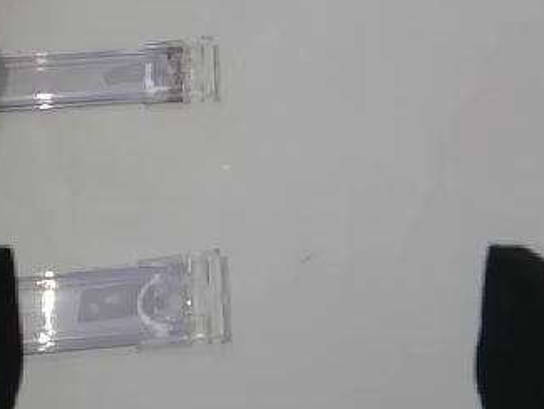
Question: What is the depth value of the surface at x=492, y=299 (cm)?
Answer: ~11.7 centimeters

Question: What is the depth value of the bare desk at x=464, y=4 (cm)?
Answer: ~43.4 centimeters

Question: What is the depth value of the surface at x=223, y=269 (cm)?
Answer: ~35.5 centimeters

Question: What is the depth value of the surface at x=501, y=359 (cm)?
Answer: ~11.5 centimeters

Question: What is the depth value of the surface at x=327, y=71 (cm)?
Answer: ~41.2 centimeters

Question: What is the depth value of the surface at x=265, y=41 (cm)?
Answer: ~42.4 centimeters

